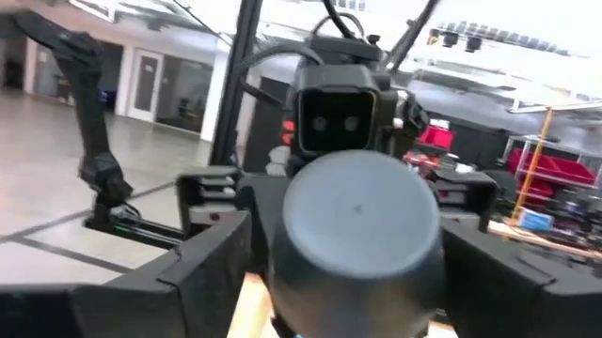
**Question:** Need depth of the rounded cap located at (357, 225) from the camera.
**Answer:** 0.07 m

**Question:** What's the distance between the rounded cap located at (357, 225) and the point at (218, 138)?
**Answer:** 0.58 m

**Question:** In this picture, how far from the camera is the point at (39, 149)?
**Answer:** 3.58 m

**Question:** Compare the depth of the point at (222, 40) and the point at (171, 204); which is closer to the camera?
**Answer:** The point at (171, 204)

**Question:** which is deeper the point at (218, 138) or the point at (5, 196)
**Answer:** The point at (5, 196)

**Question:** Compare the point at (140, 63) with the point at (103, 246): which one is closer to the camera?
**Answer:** The point at (103, 246)

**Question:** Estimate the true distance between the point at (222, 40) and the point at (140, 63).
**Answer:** 1.37 m

